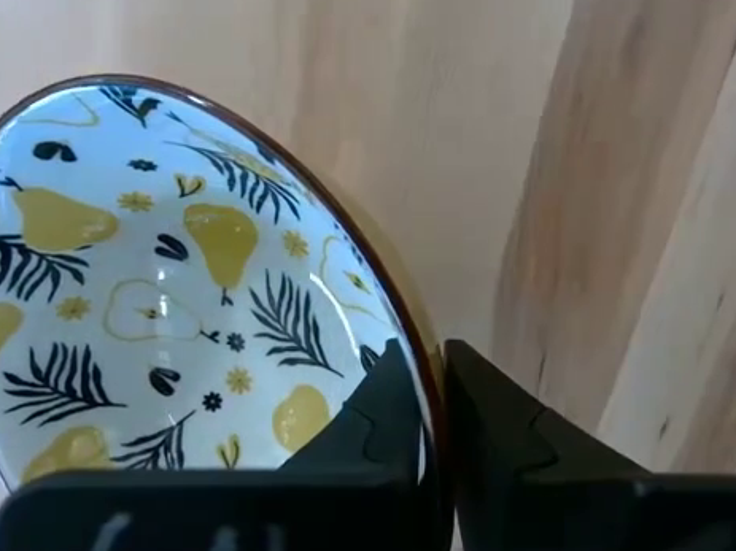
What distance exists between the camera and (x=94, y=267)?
13.5cm

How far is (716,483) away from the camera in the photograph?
3.4 centimetres

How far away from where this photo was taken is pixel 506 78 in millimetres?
144

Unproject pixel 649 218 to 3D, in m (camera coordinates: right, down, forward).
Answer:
(0.080, -0.016, 0.143)

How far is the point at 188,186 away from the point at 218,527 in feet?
0.335

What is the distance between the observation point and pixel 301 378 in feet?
0.451

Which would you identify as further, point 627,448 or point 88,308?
point 627,448

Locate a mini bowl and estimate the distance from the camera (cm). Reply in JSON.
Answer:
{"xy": [150, 291], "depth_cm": 14.0}

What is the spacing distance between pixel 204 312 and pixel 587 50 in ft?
0.414

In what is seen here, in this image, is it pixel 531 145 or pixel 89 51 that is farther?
pixel 89 51

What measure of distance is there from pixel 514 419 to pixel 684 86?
11.5 centimetres

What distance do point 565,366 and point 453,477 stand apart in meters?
0.086

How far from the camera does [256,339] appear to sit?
0.140 m

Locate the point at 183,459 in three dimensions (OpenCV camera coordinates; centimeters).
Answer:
(-5.0, 5.1, 14.2)

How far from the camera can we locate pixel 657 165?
0.457 ft

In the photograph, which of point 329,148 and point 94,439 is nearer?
point 94,439

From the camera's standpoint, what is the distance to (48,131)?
0.112 m

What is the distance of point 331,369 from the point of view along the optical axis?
13.4cm
